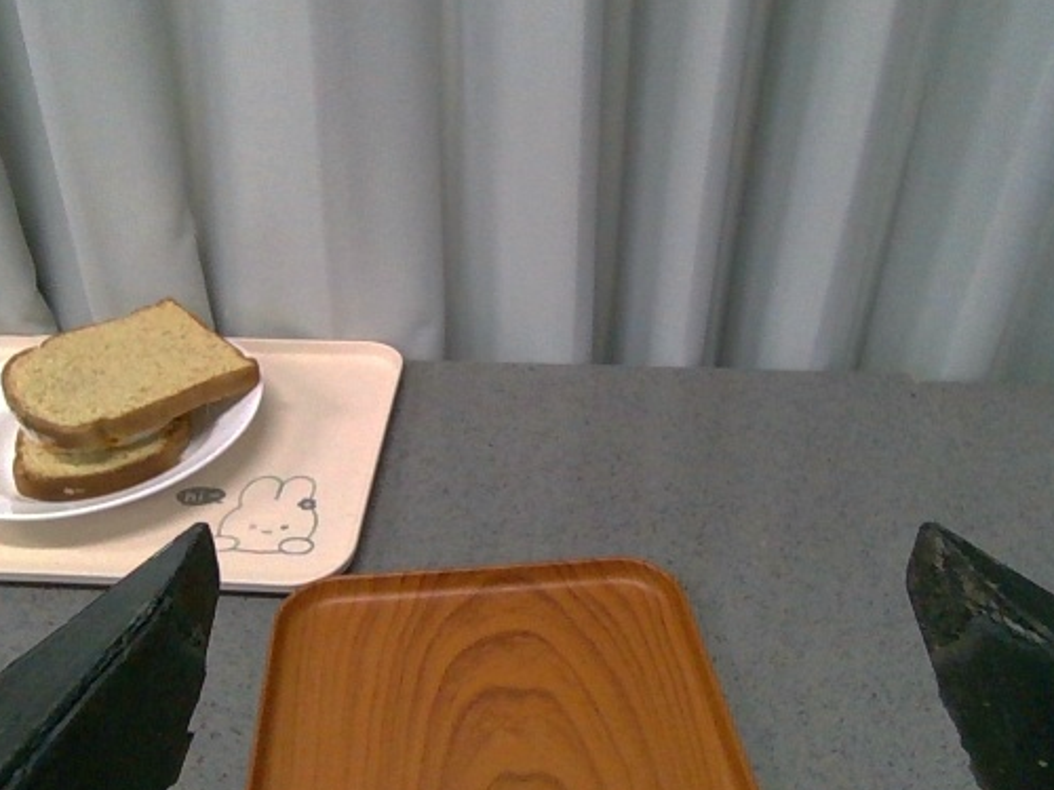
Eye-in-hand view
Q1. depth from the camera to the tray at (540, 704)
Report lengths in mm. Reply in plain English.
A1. In camera coordinates, the tray at (540, 704) has a depth of 406 millimetres.

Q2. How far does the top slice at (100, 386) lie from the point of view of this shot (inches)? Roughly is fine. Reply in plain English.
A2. The camera is separated from the top slice at (100, 386) by 21 inches.

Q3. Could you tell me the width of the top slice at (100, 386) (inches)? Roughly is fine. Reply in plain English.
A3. The estimated width of the top slice at (100, 386) is 5 inches.

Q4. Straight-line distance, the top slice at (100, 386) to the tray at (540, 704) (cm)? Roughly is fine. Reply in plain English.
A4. Going straight from the top slice at (100, 386) to the tray at (540, 704) covers 33 centimetres.

